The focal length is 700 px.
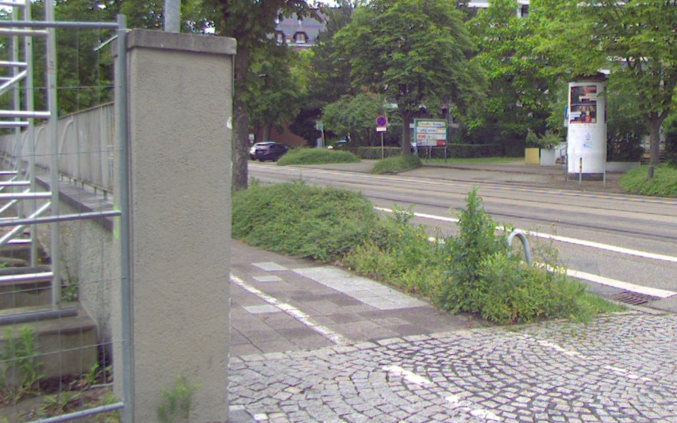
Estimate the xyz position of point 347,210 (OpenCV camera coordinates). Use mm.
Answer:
(144, -27, 10896)

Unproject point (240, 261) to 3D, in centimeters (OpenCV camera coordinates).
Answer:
(-123, 60, 922)

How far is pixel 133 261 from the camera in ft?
11.6

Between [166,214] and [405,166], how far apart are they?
3463 centimetres

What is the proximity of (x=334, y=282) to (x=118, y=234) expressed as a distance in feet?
14.7

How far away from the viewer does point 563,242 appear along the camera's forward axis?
10.9 metres

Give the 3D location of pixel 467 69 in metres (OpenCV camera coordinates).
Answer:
(7.64, -8.09, 40.30)

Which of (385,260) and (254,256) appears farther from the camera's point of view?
(254,256)

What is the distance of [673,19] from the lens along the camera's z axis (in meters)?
23.7

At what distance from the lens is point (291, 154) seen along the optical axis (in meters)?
50.4

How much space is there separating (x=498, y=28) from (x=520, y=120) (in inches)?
260

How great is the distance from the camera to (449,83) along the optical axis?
39.4 m

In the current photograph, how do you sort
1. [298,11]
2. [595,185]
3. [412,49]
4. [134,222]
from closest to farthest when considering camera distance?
[134,222] → [298,11] → [595,185] → [412,49]

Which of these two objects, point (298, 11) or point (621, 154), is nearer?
point (298, 11)

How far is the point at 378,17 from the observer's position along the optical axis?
138 feet

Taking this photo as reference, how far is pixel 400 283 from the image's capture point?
788 centimetres

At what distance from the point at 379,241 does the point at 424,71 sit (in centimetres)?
2875

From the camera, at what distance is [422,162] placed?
40471 millimetres

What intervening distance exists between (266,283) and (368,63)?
35635mm

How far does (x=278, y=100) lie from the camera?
6568 cm

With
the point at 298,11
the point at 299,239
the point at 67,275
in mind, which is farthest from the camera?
the point at 298,11

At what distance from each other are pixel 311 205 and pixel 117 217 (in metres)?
7.71

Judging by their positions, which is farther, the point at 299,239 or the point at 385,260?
the point at 299,239
